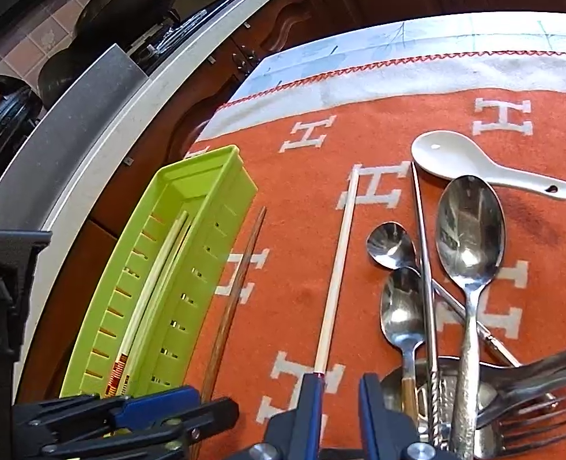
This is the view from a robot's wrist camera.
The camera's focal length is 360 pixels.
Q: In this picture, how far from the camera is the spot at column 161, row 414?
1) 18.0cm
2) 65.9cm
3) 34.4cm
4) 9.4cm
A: 1
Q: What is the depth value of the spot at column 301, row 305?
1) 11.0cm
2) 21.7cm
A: 2
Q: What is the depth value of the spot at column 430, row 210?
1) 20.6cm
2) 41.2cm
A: 1
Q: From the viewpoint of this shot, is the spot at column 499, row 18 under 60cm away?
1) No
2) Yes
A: 2
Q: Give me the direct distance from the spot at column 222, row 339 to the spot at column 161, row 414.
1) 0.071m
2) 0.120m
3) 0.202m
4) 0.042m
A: 1
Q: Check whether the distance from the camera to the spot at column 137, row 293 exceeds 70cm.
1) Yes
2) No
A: 2
